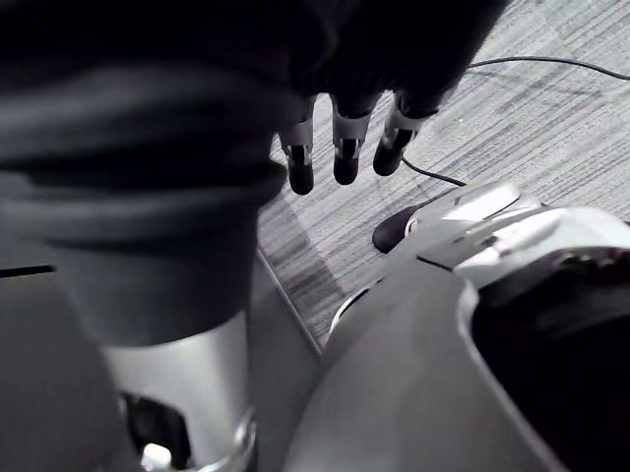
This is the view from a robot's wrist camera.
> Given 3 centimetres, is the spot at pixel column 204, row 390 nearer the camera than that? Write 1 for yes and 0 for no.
0
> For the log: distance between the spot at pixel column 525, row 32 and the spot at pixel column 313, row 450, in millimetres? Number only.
695
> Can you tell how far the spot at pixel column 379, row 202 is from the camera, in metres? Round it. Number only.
0.59
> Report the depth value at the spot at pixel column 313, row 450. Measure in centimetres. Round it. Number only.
9
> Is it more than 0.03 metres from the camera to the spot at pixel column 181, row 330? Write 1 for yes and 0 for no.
1
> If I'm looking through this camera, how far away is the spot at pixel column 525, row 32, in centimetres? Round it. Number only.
50
